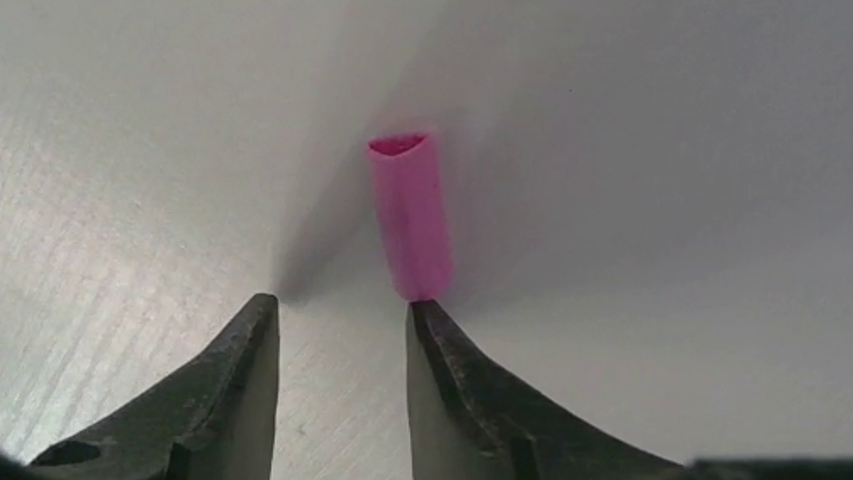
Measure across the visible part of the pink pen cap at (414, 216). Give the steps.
Real size ≈ 1.3 cm
Edges: (379, 221), (444, 212)
Size in the image = sqrt((444 - 379)^2 + (221 - 212)^2) = 66 px
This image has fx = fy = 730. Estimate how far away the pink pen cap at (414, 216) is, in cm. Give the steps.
Distance = focal length * real size / size in the image = 730 * 1.3 / 66 = 14.4 cm
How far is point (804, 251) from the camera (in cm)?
13.6
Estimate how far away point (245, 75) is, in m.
0.137
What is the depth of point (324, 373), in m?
0.164
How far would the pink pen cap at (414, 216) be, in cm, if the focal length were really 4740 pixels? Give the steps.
Distance = focal length * real size / size in the image = 4740 * 1.3 / 66 = 93.4 cm
